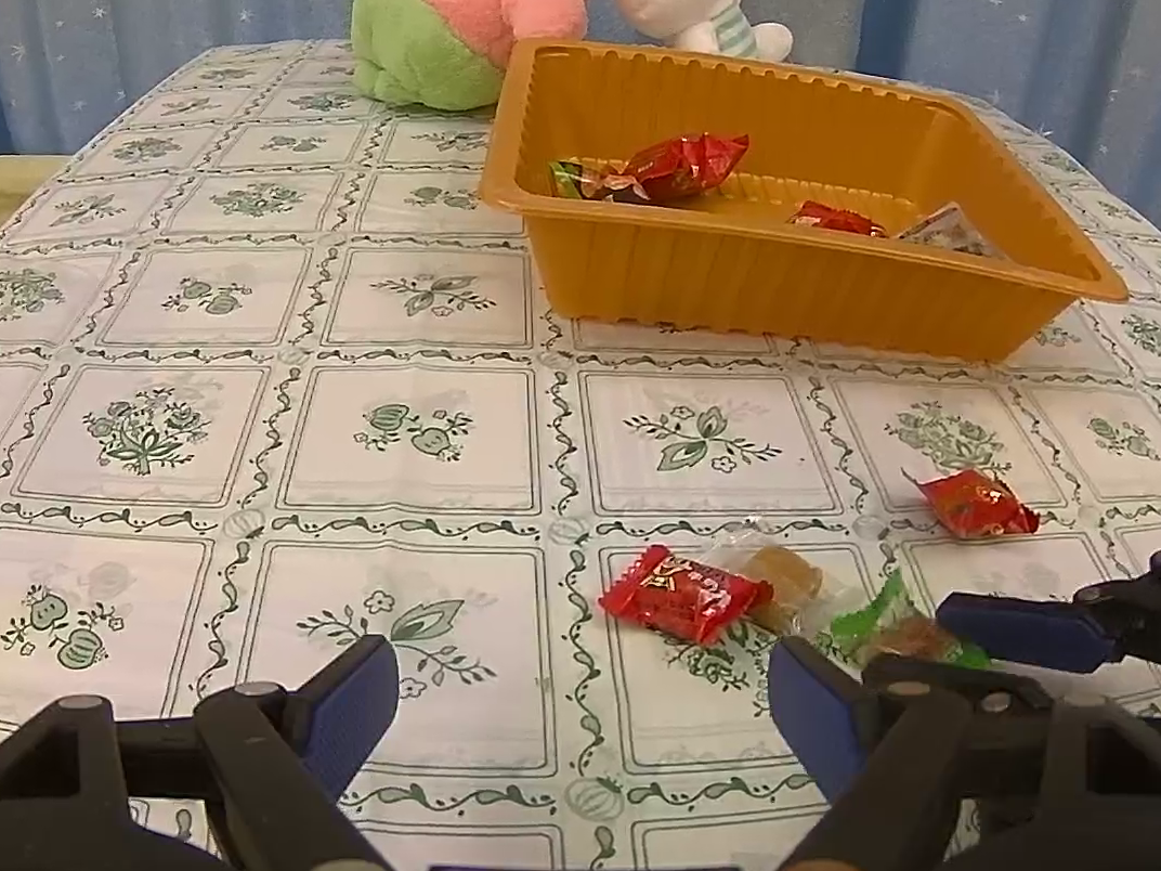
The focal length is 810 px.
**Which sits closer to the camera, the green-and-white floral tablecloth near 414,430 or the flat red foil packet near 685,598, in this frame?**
the flat red foil packet

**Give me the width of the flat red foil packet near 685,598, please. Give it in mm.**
roughly 22 millimeters

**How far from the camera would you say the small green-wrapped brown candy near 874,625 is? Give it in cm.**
roughly 21.2 centimeters

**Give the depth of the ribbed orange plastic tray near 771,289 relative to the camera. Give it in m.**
roughly 0.301 meters

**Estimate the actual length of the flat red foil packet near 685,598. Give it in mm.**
roughly 38 millimeters

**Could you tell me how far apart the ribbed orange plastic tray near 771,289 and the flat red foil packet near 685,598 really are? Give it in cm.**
roughly 14.3 centimeters

